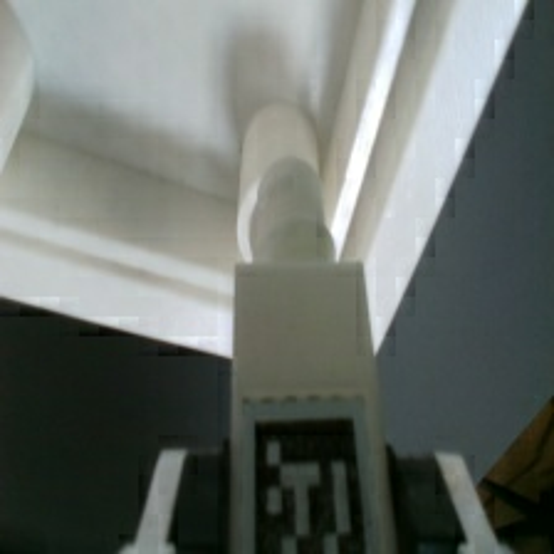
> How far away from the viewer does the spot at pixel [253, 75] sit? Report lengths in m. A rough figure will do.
The camera is 0.15 metres from the spot at pixel [253, 75].
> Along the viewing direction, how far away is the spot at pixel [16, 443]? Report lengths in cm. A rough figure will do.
It's about 28 centimetres away.
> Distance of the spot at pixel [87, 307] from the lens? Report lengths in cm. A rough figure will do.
17 centimetres or so.
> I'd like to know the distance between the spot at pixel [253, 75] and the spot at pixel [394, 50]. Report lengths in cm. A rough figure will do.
~5 centimetres
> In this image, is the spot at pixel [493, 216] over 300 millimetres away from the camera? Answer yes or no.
no
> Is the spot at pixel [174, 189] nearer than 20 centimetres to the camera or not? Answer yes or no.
yes
